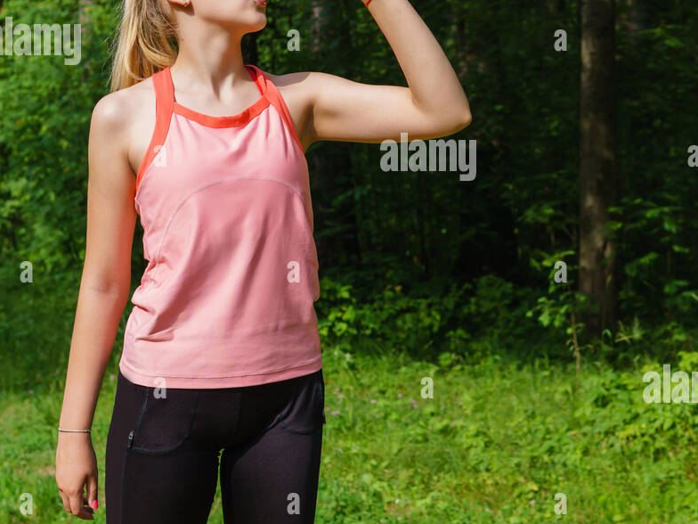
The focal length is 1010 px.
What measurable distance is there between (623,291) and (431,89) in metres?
8.40

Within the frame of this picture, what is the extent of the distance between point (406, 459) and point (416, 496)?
54 cm

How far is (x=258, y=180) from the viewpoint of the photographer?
233 cm

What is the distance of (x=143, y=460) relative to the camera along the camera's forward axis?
7.89 ft

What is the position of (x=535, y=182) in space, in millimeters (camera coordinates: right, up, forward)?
(2080, 887, 11103)

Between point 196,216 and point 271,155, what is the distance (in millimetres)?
231

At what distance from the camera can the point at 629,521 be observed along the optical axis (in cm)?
575

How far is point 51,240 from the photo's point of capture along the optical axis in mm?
12564

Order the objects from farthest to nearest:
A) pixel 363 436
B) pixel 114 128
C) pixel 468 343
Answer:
pixel 468 343 → pixel 363 436 → pixel 114 128

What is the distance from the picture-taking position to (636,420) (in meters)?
6.96

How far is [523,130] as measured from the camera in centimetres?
1120

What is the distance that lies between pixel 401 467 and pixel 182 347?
4.67 m

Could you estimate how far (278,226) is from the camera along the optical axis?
234 centimetres

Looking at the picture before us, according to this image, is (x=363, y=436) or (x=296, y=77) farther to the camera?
(x=363, y=436)

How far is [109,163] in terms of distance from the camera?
2.44 m

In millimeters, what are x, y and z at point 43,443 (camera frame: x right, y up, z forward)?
(-2223, -1315, 7663)

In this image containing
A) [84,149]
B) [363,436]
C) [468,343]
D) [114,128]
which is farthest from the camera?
[84,149]

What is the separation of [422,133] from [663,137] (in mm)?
9385

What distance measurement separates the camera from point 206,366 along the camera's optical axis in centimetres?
233

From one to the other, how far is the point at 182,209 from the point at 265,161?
0.22 meters

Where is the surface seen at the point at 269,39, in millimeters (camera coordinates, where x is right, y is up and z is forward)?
(-879, 2451, 11089)

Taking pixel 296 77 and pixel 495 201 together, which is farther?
pixel 495 201

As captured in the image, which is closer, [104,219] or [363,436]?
[104,219]
